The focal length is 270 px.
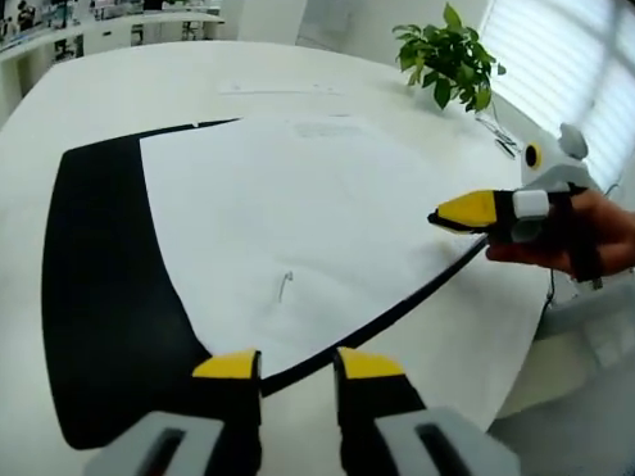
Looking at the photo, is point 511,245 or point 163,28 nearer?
point 511,245

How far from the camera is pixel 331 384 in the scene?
15.8cm

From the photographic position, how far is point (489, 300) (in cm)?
25.0

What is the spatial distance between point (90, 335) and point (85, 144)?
0.256 meters

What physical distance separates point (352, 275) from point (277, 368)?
0.308 ft

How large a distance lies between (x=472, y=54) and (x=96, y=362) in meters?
1.087

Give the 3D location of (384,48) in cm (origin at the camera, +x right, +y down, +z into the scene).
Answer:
(74.4, -197.9, 227.9)

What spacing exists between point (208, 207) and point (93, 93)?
41.9cm

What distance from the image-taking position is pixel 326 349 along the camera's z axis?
0.173 metres

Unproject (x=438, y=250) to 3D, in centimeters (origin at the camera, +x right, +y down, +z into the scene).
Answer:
(12.3, 1.4, 25.7)

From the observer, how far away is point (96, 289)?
14.3 cm

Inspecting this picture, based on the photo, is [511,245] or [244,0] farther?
[244,0]

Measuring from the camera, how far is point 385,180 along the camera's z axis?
12.63 inches

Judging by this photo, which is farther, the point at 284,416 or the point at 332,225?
the point at 332,225

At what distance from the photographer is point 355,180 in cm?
30.2

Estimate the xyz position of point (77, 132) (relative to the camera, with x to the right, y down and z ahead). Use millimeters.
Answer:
(-326, -142, 239)

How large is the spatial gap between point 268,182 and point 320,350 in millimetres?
167

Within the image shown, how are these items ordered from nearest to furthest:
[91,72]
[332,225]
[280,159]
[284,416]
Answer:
[284,416] < [332,225] < [280,159] < [91,72]

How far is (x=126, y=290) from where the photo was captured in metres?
0.152

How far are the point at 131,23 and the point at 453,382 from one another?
7.957 ft

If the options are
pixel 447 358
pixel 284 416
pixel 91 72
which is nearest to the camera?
pixel 284 416

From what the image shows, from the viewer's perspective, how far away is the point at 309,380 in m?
0.157

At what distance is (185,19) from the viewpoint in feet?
4.886
